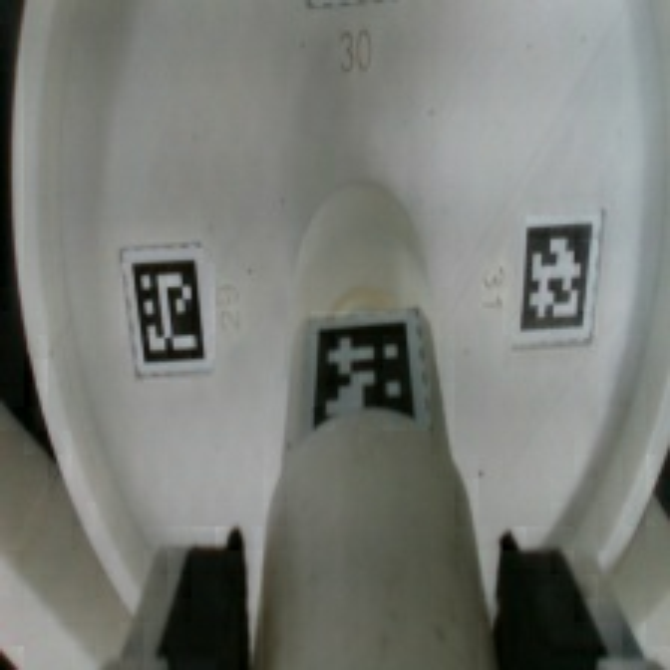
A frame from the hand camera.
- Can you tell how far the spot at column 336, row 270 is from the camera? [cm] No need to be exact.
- 13 centimetres
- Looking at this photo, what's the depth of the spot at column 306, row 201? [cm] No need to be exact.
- 15 centimetres
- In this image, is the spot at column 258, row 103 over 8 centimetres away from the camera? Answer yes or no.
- Yes
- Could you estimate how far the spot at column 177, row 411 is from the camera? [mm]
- 165 millimetres
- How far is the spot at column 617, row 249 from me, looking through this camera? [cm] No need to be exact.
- 15 centimetres
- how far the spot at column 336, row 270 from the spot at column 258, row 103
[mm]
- 37 millimetres
